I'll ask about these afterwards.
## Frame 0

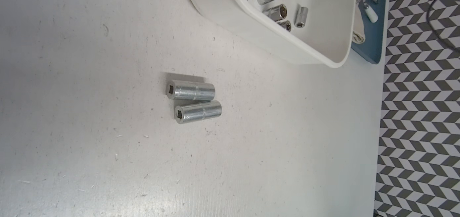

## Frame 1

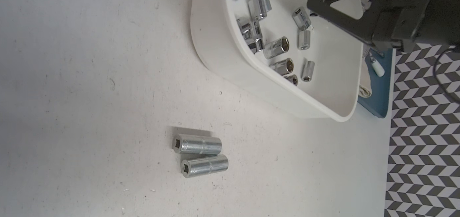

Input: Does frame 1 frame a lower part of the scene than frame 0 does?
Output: no
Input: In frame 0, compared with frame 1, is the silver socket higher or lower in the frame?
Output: higher
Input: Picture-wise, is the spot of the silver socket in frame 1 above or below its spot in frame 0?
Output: below
